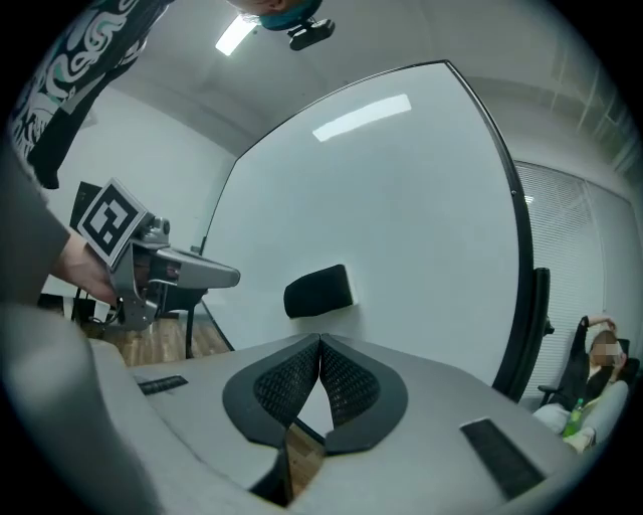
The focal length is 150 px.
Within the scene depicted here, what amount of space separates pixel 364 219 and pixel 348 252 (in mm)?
52

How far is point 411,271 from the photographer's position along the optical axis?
0.157 meters

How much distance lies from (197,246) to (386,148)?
2.069 metres

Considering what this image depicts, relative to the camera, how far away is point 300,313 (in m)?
0.195

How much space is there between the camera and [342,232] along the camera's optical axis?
224 millimetres

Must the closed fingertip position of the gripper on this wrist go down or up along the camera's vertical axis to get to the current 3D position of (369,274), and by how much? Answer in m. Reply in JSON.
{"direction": "up", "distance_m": 0.030}

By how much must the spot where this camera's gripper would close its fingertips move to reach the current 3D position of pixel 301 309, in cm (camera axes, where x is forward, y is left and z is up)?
(8.7, 2.0, -1.7)

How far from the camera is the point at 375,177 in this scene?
21.1cm

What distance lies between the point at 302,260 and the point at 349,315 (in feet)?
0.395

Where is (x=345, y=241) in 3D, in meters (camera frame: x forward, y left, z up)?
(0.217, -0.034, 0.021)

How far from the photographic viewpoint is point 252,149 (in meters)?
0.674

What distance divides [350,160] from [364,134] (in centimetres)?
7.0

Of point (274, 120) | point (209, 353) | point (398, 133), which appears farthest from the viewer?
point (274, 120)

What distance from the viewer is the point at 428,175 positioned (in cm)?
16.3

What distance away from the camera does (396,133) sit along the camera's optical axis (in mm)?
204

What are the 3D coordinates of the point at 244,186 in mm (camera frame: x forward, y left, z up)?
(552, 317, 285)

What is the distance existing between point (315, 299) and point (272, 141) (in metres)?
0.655

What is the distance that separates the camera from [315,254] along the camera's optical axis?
244 mm

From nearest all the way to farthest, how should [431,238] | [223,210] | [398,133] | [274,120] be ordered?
1. [431,238]
2. [398,133]
3. [223,210]
4. [274,120]

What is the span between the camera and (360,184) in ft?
0.738

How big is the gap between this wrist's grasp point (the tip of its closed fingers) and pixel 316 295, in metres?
0.078

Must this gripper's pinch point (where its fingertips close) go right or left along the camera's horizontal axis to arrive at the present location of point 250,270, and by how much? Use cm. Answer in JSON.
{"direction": "left", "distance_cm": 17.1}

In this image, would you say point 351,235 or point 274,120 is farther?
point 274,120

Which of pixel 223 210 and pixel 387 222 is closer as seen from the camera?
pixel 387 222

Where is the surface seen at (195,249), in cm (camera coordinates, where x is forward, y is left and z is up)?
(149.1, 149.4, 7.2)

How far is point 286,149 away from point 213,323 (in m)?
0.639

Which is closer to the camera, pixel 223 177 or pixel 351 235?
pixel 351 235
